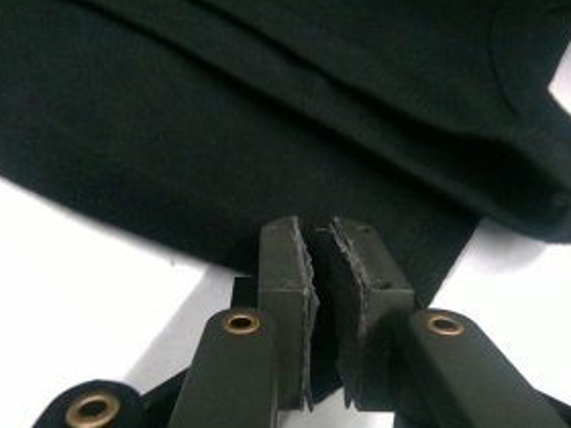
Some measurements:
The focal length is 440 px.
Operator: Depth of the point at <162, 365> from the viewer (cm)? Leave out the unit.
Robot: 10.1
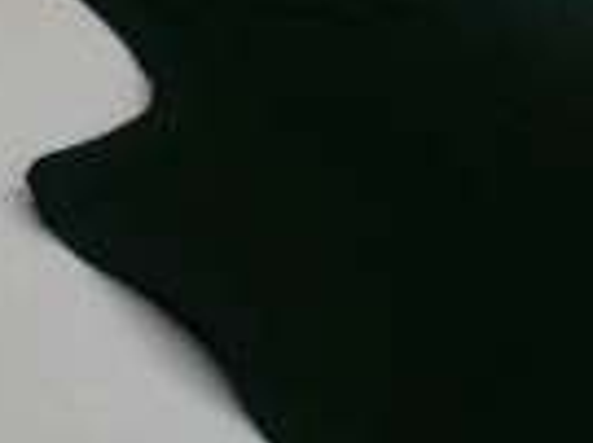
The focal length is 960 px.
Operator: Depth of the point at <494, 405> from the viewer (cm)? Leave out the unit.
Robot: 24.5
